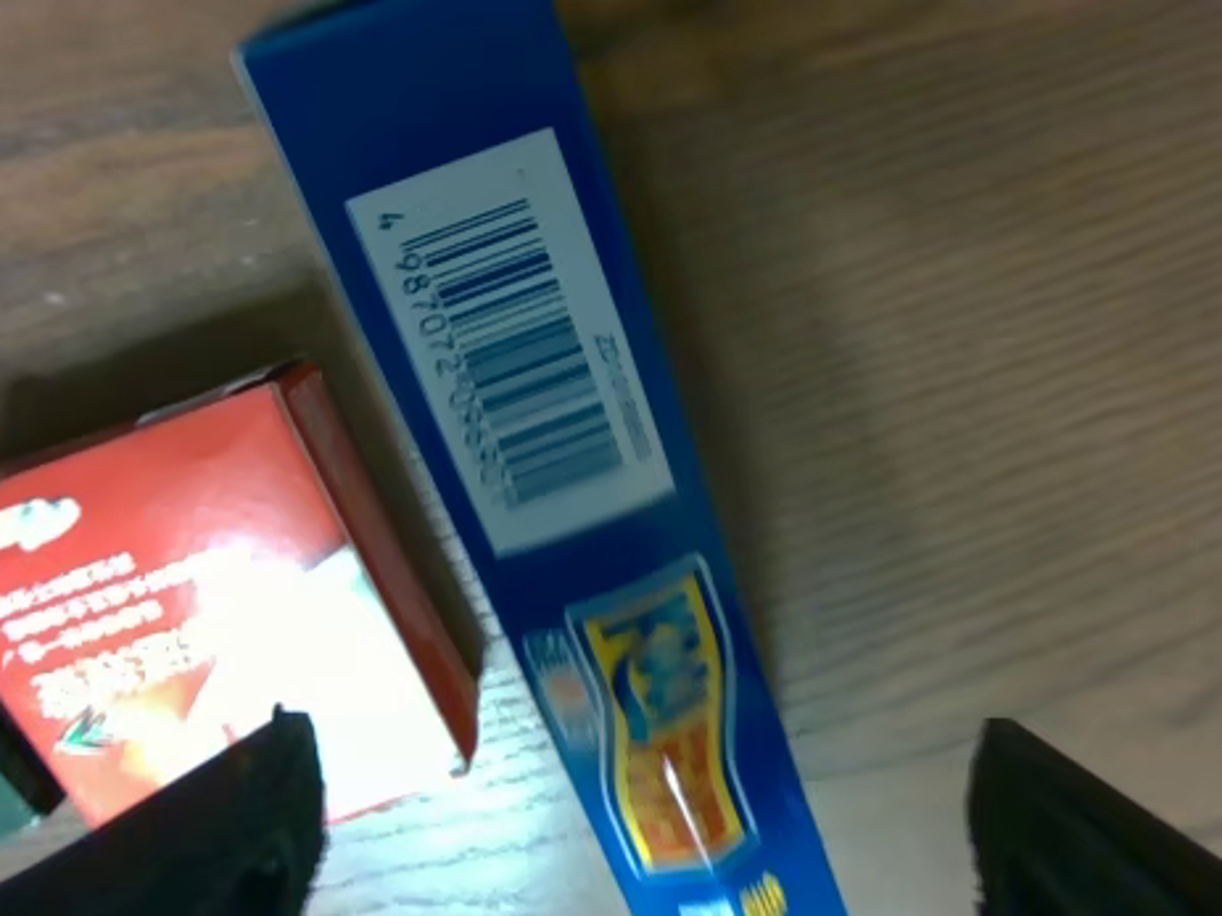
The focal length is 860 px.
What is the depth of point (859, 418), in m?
0.190
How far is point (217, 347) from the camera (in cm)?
16.9
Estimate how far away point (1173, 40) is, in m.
0.173
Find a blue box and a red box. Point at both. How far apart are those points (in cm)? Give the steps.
Blue box: pixel (415, 91), depth: about 13.8 cm
Red box: pixel (167, 582), depth: about 15.3 cm
Difference across the image: about 9.5 cm
Depth difference = 15.3 - 13.8 = 1.5 cm
Straight-line distance = sqrt(difference across the image^2 + depth difference^2) = sqrt(9.5^2 + 1.5^2) = 9.6 cm
